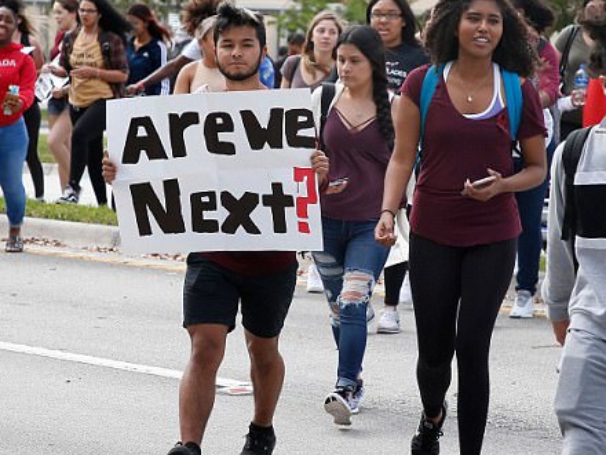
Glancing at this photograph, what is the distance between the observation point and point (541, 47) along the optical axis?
20465 millimetres

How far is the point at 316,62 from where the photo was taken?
21730 mm

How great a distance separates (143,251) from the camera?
42.4 ft

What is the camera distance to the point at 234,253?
1264 cm

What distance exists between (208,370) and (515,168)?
7789 mm

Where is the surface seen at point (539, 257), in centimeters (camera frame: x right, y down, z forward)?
(152, 19, 2135)

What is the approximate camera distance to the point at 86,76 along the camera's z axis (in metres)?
29.9

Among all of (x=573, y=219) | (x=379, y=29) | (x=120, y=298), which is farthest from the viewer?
(x=120, y=298)

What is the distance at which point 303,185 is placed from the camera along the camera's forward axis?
42.3 feet

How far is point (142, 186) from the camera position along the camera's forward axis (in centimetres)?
1290

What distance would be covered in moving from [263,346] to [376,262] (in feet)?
8.07

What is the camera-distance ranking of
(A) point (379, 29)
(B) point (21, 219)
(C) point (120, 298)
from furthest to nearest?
(B) point (21, 219) > (C) point (120, 298) > (A) point (379, 29)

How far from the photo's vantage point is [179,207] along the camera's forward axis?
12.8m

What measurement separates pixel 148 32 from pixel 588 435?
22.6m

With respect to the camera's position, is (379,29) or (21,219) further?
(21,219)

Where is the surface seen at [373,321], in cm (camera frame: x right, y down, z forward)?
(44, 59, 2073)

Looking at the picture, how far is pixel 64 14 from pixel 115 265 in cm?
719

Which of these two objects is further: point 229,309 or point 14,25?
point 14,25

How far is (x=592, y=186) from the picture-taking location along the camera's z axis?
9.61 meters

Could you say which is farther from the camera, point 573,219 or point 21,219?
point 21,219

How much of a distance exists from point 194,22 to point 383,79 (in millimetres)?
7150

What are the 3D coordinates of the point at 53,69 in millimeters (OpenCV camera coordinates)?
(-2354, -1485, 31270)

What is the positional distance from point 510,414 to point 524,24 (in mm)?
3189
